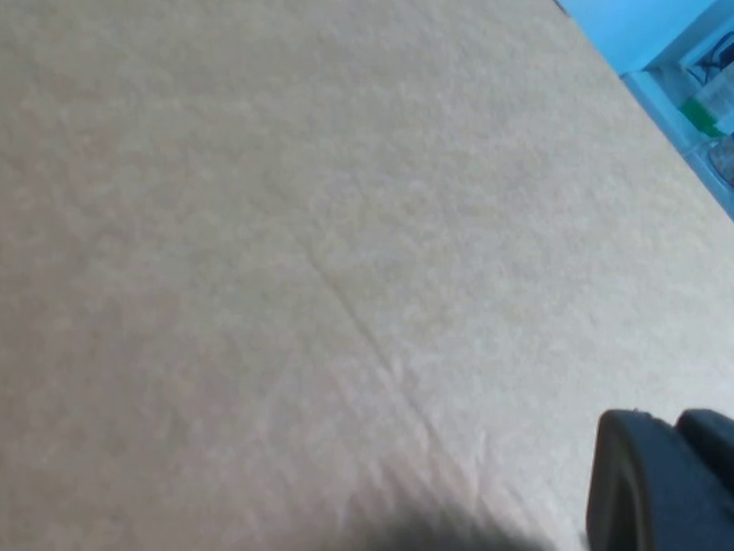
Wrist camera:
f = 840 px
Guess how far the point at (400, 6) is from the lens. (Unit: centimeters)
19.2 cm
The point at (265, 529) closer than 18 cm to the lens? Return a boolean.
True
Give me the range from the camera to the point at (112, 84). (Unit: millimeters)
133 mm
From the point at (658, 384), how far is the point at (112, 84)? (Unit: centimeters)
11.3 cm
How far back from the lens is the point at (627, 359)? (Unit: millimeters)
162 mm
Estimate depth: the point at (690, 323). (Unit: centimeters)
18.0 cm
